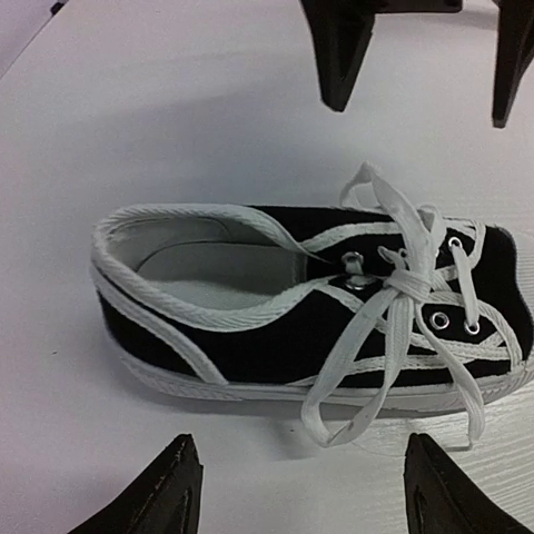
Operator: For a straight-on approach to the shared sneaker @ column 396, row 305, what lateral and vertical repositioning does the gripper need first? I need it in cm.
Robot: 3.3 cm to the right and 1.5 cm up.
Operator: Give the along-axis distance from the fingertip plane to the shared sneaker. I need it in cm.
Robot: The shared sneaker is 5.4 cm ahead.
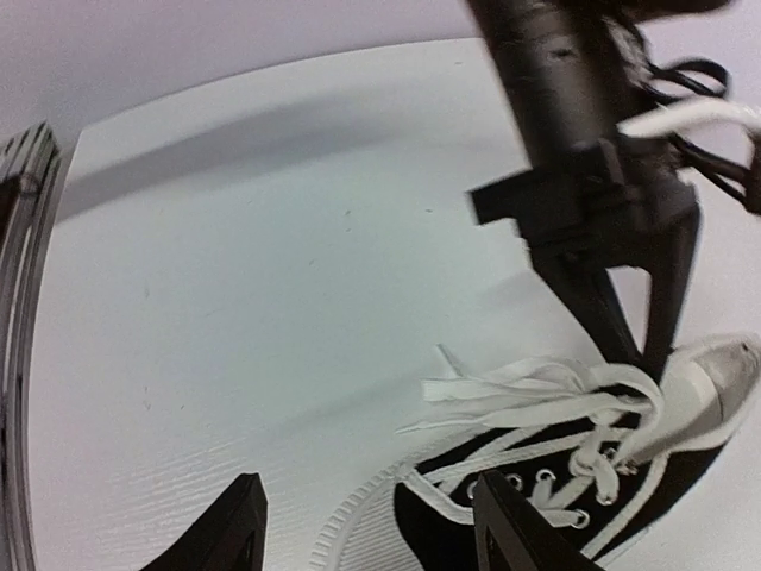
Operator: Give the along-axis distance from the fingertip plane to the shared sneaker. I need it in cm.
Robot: The shared sneaker is 3.5 cm ahead.
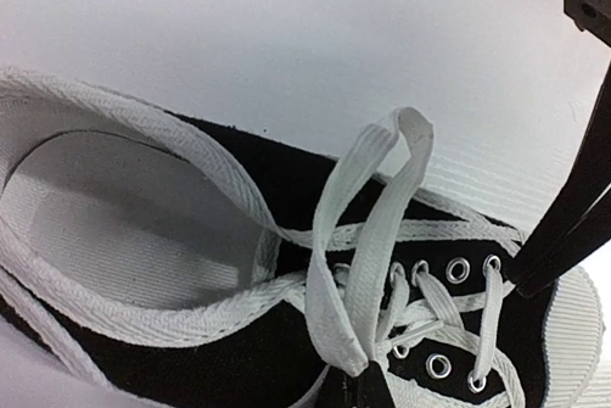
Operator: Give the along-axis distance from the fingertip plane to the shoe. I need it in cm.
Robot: The shoe is 2.6 cm ahead.
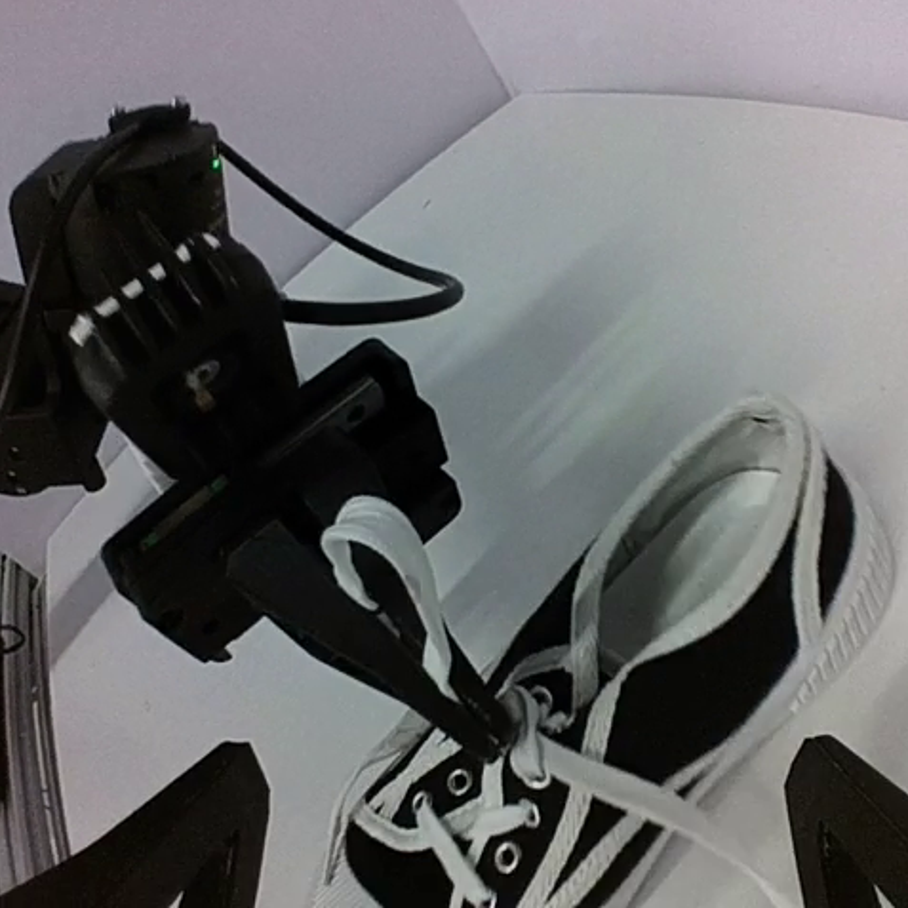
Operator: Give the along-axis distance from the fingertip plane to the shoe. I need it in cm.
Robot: The shoe is 5.5 cm ahead.
